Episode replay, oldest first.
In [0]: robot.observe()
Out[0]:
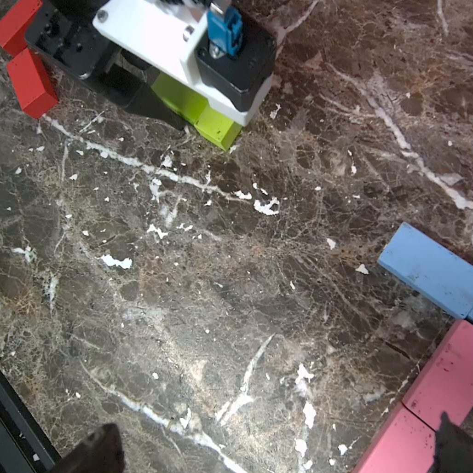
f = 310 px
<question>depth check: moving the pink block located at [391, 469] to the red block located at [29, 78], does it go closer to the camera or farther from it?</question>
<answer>farther</answer>
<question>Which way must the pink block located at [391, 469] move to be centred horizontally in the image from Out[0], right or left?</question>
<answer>left</answer>
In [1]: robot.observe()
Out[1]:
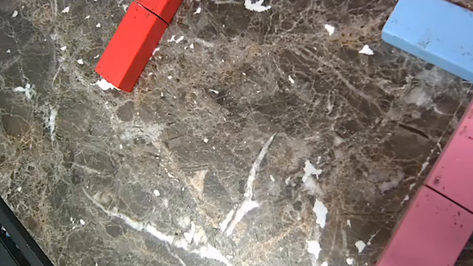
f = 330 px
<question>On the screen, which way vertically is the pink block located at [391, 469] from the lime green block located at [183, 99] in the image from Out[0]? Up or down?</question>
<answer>down</answer>
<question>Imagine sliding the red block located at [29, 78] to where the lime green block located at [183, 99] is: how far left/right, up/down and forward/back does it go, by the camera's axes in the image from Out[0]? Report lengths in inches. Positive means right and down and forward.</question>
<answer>(6.5, 1.7, -1.8)</answer>
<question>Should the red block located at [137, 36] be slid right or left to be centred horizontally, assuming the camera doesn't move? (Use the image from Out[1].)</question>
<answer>right</answer>
